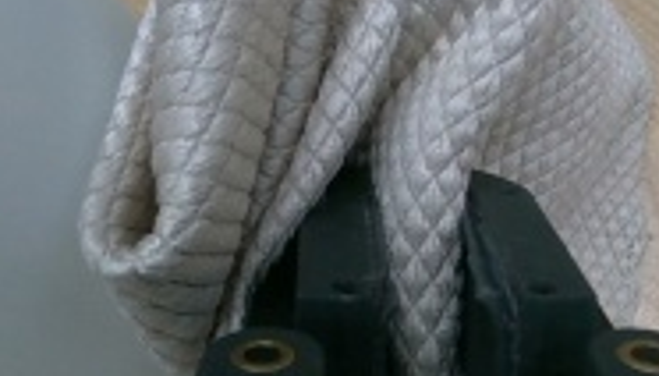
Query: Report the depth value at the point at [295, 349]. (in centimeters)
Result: 7.0 cm
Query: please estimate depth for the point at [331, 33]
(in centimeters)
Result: 9.1 cm
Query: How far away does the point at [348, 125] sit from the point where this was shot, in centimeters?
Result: 9.0 cm
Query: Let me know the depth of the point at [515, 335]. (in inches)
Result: 2.8 in
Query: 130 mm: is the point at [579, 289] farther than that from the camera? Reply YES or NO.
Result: NO
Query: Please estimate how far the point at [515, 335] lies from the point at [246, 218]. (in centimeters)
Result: 3.6 cm
